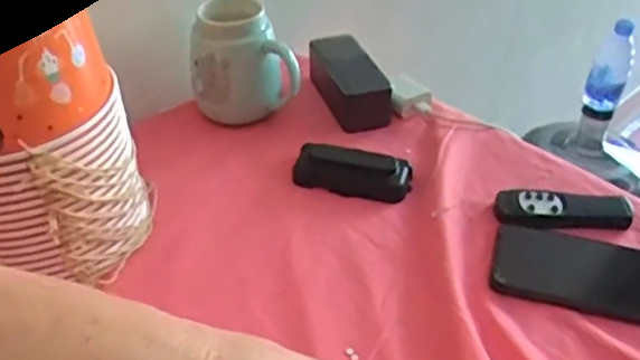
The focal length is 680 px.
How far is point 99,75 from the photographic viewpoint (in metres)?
0.504

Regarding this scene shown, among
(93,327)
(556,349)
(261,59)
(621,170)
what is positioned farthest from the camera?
(621,170)

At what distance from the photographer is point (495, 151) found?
0.680 metres

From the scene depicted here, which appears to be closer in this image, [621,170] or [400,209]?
[400,209]

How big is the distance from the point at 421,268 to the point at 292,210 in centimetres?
12.8

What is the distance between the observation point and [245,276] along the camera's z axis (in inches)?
21.51

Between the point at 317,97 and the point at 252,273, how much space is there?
0.893ft

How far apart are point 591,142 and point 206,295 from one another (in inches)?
39.95

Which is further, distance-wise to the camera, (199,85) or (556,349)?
(199,85)

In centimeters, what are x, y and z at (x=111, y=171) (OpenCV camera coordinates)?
(-15.8, -0.6, 51.3)

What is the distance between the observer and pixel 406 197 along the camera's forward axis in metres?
0.621

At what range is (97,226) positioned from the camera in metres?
0.517

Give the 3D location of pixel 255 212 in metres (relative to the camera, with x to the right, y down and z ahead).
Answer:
(-0.057, 0.029, 0.602)

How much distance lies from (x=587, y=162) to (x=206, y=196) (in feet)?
3.299

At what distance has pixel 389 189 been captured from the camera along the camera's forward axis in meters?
0.618

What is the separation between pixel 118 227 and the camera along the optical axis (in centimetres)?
54.0

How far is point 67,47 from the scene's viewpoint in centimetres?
46.1

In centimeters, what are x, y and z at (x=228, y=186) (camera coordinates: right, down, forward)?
(-8.6, 0.6, 63.8)

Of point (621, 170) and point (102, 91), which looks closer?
point (102, 91)

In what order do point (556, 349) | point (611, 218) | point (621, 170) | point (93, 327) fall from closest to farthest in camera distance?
point (93, 327) → point (556, 349) → point (611, 218) → point (621, 170)

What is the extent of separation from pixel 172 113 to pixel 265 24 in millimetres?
143

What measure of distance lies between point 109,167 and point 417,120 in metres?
0.338

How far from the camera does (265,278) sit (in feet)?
1.779
